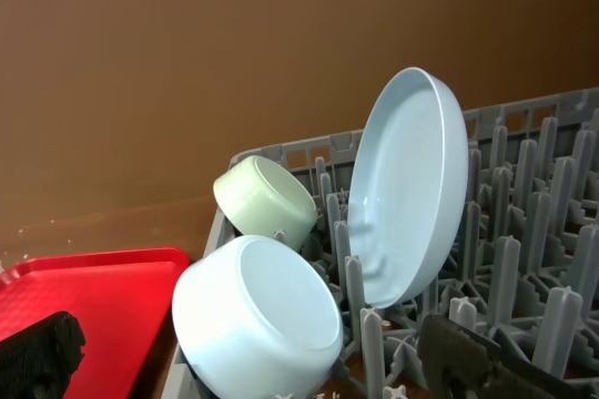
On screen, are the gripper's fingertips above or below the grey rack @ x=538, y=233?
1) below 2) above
1)
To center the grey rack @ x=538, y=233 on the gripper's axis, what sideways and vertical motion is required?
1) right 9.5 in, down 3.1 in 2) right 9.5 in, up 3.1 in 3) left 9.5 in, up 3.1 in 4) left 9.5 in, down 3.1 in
1)
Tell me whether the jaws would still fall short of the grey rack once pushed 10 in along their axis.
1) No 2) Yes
1)
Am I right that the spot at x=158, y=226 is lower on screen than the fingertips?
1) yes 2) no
2)
